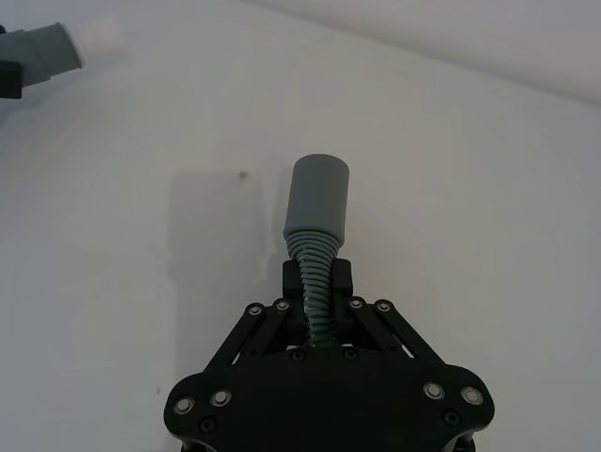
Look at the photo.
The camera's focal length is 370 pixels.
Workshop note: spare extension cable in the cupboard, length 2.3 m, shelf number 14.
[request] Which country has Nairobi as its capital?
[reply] Kenya
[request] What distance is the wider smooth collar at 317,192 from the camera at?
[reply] 17.5 centimetres
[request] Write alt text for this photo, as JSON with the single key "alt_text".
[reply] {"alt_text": "A black gripper holding a grey ribbed hose with a smooth end, against a pale surface"}
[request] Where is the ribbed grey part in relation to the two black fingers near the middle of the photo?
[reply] Between them
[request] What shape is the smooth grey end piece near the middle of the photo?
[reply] It is roughly a cylinder.
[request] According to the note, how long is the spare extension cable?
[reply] The spare extension cable is 2.3 m long.
